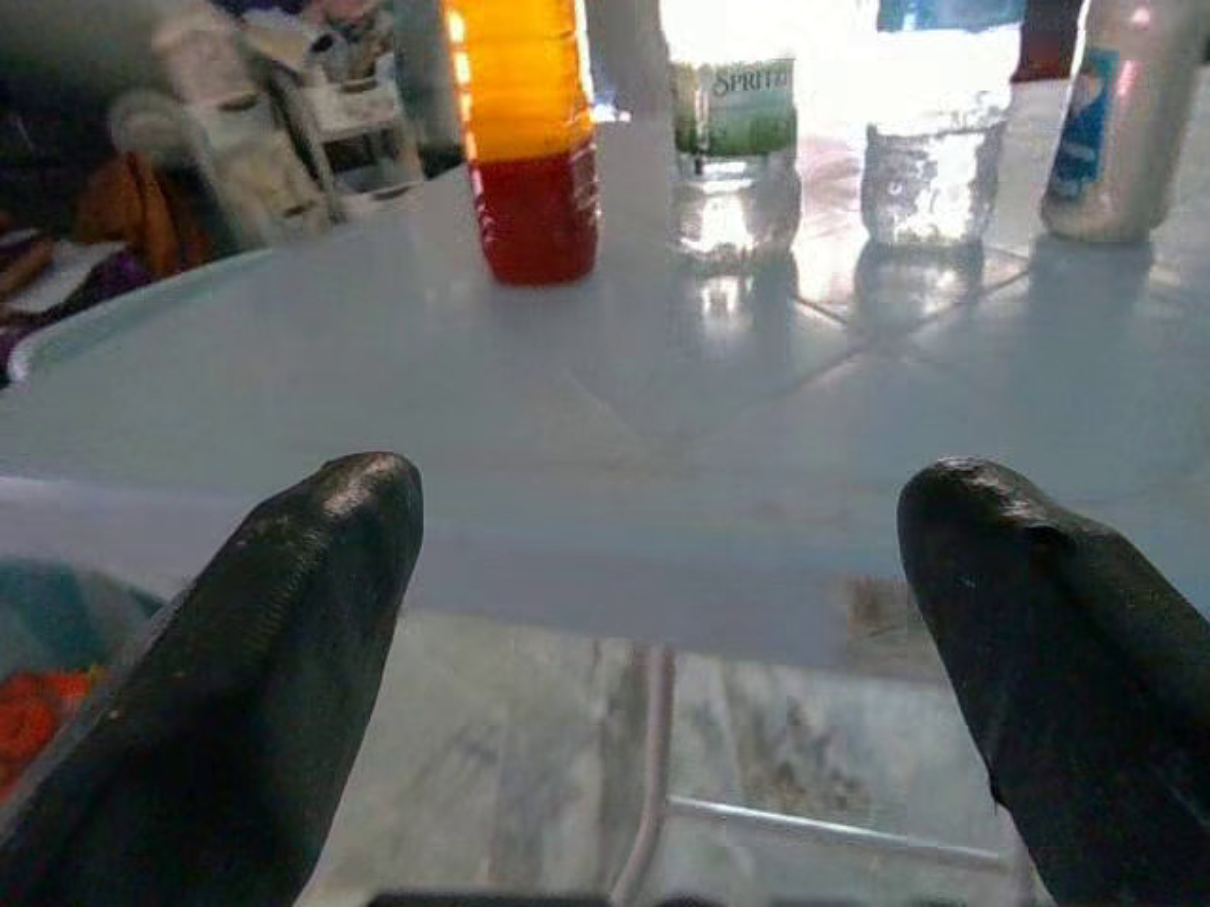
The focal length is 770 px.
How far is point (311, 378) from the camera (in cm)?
30.8
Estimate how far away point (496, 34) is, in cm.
31.9
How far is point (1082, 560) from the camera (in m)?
0.07
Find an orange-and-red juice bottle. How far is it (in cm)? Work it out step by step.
Position in the image: (524, 135)
Endpoints: (466, 148), (595, 128)
Size in pixels = √((595 - 466)² + (148 - 128)²) = 131 px
Physical size ≈ 6.1 cm
Depth = focal length · physical size / size in pixels = 770 · 6.1 / 131 = 35.9 cm
